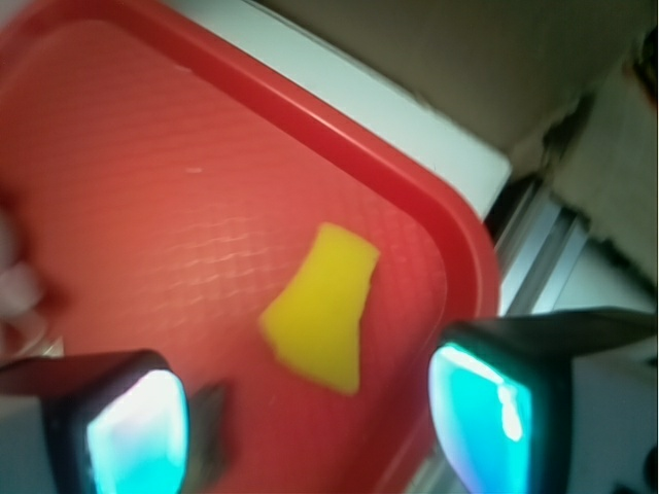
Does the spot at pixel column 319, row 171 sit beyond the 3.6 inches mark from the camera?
Yes
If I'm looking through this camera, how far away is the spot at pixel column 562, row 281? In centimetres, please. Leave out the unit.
15.3
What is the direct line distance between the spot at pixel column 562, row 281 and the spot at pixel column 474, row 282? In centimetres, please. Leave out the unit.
4.8
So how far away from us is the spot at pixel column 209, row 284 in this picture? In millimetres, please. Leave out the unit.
152
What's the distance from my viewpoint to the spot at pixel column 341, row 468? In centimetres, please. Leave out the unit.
14.4
